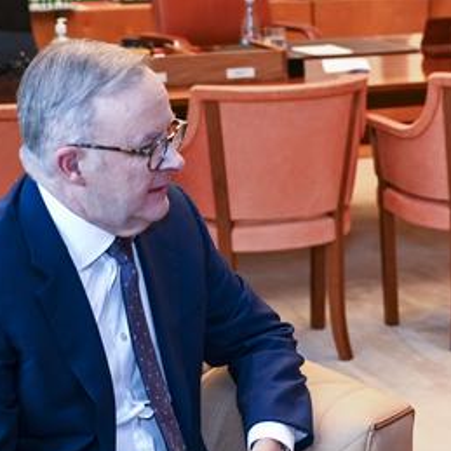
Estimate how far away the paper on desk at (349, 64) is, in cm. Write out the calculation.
Edge pixels: (321, 66), (370, 64)
Actual size ≈ 17.2 cm
Size in the image = √((370 - 321)² + (66 - 64)²) = 49 px
Focal length ≈ 1710 px
Distance = focal length × actual size / size in the image = 1710 × 17.2 / 49 = 600.2 cm
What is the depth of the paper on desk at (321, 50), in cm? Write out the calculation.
Edge pixels: (290, 50), (352, 50)
Actual size ≈ 23.0 cm
Size in the image = 352 - 290 = 62 px
Distance = focal length × actual size / size in the image = 1710 × 23.0 / 62 = 634.4 cm
